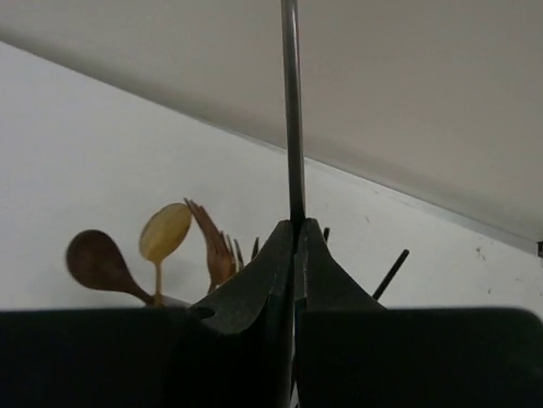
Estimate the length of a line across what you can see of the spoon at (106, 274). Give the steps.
Physical span ≈ 2.6 cm
Opposite edges: (88, 287), (125, 262)
Span in the image = √((125 - 88)² + (287 - 262)²) = 45 px
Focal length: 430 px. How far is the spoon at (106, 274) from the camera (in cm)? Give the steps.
Depth = focal length × physical span / span in the image = 430 × 2.6 / 45 = 24.8 cm
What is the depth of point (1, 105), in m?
0.429
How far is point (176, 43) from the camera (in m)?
0.400
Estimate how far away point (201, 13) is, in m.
0.360
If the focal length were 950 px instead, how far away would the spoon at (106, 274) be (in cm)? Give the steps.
Depth = focal length × physical span / span in the image = 950 × 2.6 / 45 = 54.9 cm
